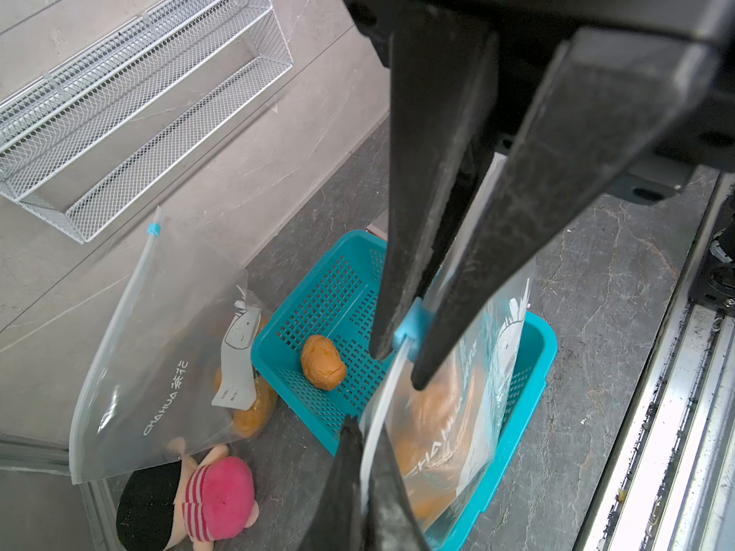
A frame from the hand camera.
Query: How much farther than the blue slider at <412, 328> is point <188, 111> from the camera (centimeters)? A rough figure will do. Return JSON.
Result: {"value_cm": 45}
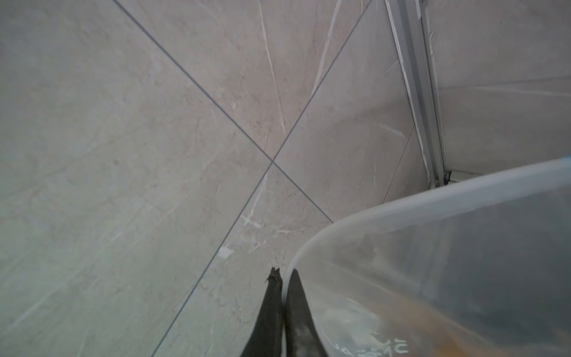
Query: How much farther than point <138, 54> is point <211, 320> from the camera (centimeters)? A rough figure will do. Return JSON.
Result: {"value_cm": 6}
